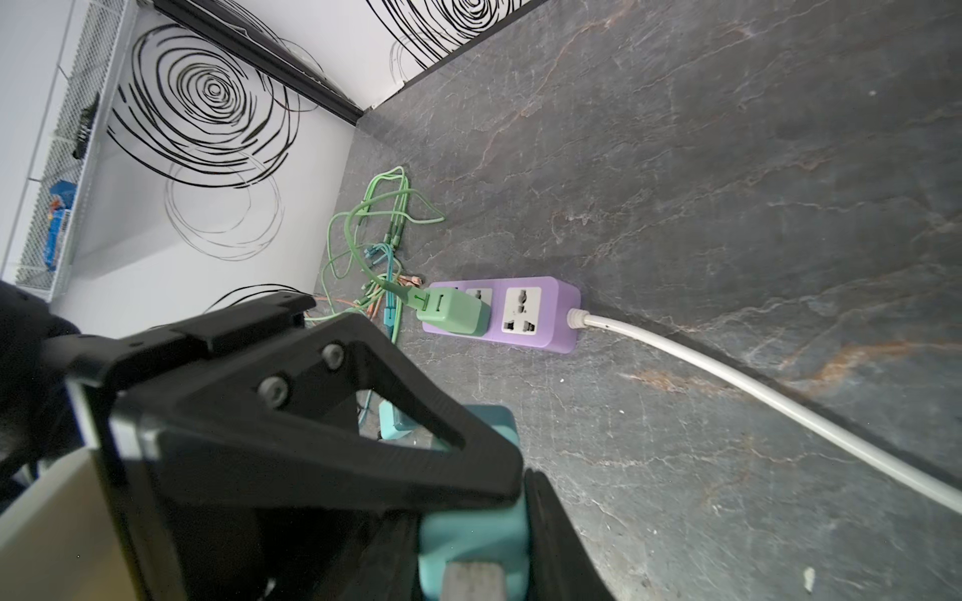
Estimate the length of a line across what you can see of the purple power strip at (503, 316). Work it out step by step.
Actual size ~ 4.9 cm
Edge pixels: (499, 343), (509, 278)
Apparent size = sqrt((509 - 499)**2 + (343 - 278)**2) = 66 px
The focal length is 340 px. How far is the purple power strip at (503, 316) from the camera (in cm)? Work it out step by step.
Depth = focal length * actual size / apparent size = 340 * 4.9 / 66 = 25.2 cm
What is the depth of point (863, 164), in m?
0.160
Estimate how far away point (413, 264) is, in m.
0.444
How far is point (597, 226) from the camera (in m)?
0.257
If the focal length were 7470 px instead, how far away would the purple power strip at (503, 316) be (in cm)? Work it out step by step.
Depth = focal length * actual size / apparent size = 7470 * 4.9 / 66 = 554.6 cm
